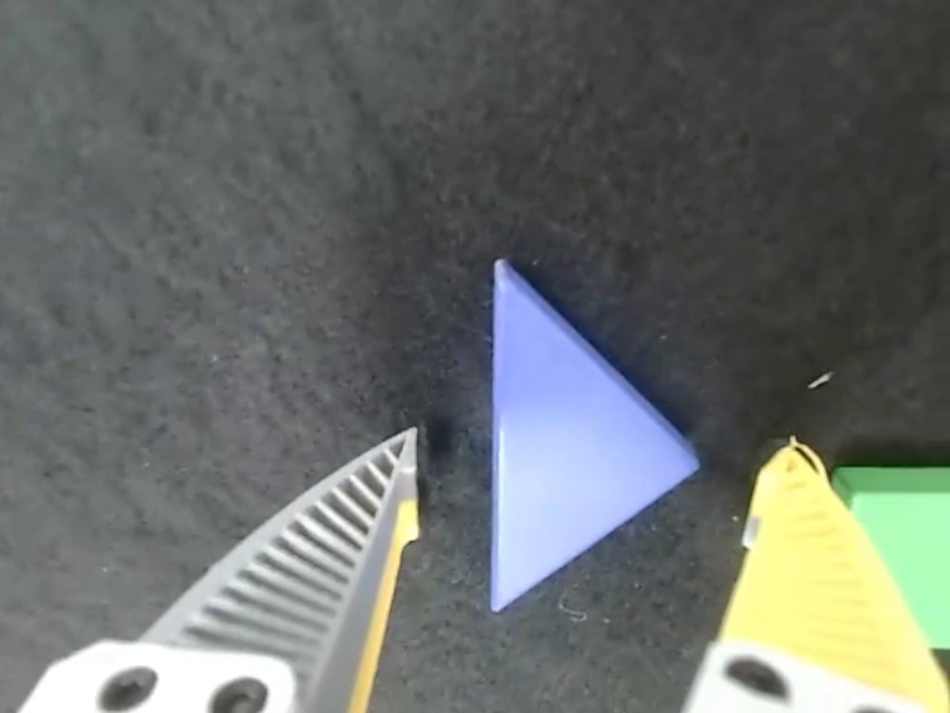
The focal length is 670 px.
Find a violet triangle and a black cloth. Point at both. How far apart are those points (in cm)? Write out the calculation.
Violet triangle: at (563, 447), depth ~ 11.7 cm
Black cloth: at (221, 180), depth ~ 10.5 cm
Offset across the image ~ 7.0 cm
Depth offset = 11.7 - 10.5 = 1.2 cm
Total distance = sqrt(offset across the image**2 + depth offset**2) = sqrt(7.0**2 + 1.2**2) = 7.1 cm
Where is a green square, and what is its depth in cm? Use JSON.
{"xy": [907, 520], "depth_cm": 10.9}
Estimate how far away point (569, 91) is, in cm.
9.7
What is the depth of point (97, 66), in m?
0.099
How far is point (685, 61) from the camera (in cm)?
9.5
